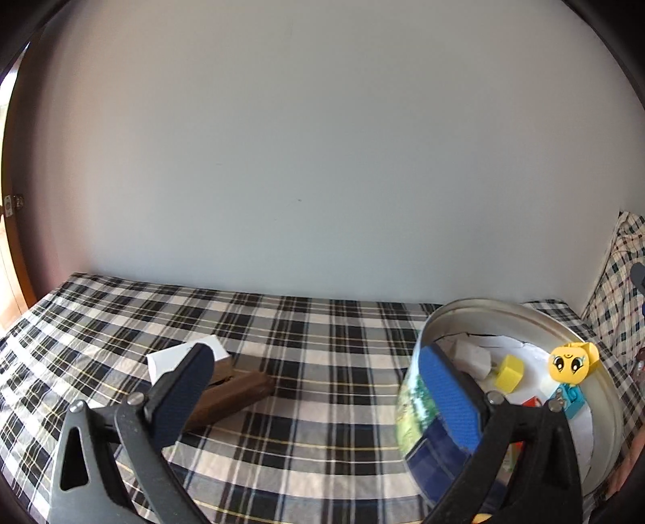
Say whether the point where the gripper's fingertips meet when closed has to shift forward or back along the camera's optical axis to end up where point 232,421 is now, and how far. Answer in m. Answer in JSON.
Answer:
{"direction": "forward", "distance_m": 0.038}

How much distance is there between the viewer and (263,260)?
0.35 metres

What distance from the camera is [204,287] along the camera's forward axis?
36.9 cm

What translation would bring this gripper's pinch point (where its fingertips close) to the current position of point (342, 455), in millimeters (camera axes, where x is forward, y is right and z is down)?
(18, 20, 100)

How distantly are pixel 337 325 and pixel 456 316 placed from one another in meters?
0.14

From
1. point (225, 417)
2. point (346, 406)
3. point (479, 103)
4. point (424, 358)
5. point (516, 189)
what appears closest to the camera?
point (424, 358)

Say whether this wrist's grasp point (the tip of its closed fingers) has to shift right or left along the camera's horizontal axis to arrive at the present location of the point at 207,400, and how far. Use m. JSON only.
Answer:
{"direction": "left", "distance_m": 0.084}

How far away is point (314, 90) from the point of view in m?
0.25

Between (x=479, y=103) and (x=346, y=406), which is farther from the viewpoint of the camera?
(x=479, y=103)

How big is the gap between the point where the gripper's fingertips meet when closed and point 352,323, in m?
0.18

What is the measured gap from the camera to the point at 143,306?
29.5 cm

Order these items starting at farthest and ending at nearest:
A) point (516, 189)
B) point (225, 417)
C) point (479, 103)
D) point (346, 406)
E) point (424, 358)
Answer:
point (516, 189)
point (479, 103)
point (346, 406)
point (225, 417)
point (424, 358)

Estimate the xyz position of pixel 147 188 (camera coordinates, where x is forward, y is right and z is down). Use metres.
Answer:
(0.309, -0.268, -0.140)

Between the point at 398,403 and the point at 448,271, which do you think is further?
the point at 448,271

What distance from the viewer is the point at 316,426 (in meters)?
0.17

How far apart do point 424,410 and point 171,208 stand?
0.40 metres

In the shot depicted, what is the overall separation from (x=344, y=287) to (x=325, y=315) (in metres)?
0.06

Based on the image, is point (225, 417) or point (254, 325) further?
point (254, 325)

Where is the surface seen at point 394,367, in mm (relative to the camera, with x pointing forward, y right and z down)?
(237, 82, 96)

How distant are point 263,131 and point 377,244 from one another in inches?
8.66

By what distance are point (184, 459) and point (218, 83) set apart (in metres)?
0.42

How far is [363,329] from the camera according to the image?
0.968ft

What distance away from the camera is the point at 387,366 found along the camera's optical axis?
0.24 metres

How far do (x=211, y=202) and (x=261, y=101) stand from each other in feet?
0.52

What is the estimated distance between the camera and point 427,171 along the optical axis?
0.29m

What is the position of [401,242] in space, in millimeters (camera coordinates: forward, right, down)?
(334, 122, -47)

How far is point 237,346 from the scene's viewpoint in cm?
25.3
